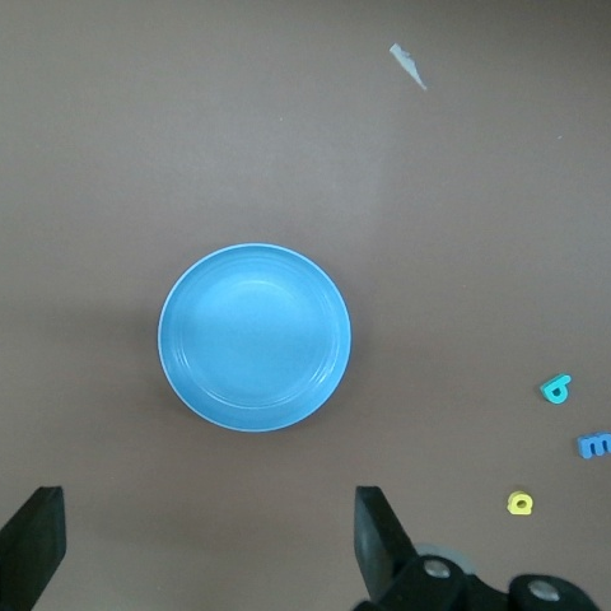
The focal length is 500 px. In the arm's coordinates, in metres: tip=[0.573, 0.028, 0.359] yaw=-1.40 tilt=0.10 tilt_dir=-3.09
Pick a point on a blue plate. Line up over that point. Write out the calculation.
Blue plate: pixel (253, 323)
Spot straight below the gripper: (236, 307)
Error right in the picture ≈ 0.018 m
Error up in the picture ≈ -0.018 m
Picture right, in the arm's axes = (cos(yaw), sin(yaw)) = (cos(-1.40), sin(-1.40)) = (0.170, -0.985)
Picture up, in the arm's axes = (-sin(yaw), cos(yaw)) = (0.985, 0.170)
Move = error right · picture right + error up · picture up = 0.018 · (0.170, -0.985) + (-0.018) · (0.985, 0.170) = (-0.015, -0.021) m
Target = tip + move = (0.573, 0.028) + (-0.015, -0.021) = (0.558, 0.007) m
Length of the move = √((-0.015)² + (-0.021)²) = 0.026 m
Lined up before moving (within 0.02 m)? 0.026 ≥ 0.02, so no
